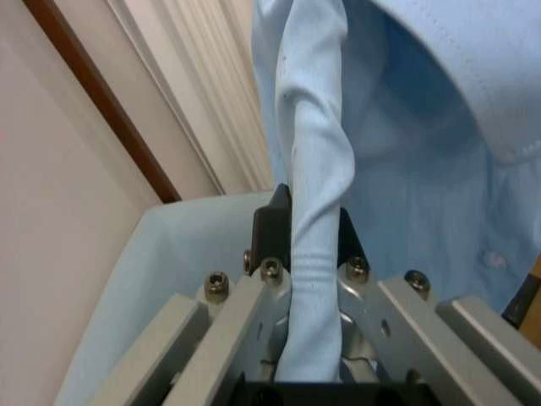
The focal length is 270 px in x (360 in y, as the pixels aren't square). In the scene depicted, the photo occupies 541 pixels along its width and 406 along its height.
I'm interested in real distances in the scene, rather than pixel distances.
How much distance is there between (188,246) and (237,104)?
22.56 inches

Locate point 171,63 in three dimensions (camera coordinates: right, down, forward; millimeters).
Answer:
(-364, -394, 1022)

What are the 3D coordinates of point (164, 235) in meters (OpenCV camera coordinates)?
(-0.261, 0.058, 0.686)

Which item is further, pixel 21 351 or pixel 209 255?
pixel 209 255

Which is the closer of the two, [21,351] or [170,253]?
[21,351]

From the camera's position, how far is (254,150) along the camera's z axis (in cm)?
122.6

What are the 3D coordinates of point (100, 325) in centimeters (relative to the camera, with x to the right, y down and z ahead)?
(-33.5, 18.0, 54.2)

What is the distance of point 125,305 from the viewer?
569 millimetres

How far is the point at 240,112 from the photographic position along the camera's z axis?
113.5 cm

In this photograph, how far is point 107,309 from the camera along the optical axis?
0.563m

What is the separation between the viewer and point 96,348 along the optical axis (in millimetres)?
509

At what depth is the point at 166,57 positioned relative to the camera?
1008 millimetres

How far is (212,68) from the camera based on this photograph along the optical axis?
1045mm

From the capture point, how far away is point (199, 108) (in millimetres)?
1108

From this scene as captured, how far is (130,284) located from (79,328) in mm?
108

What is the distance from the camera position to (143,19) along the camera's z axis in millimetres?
945

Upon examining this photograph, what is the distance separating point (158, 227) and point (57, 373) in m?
0.294

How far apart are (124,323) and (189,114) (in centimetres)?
72.9

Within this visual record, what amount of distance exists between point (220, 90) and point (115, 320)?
749 mm

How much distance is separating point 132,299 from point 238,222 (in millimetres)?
265

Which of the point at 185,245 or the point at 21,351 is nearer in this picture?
the point at 21,351
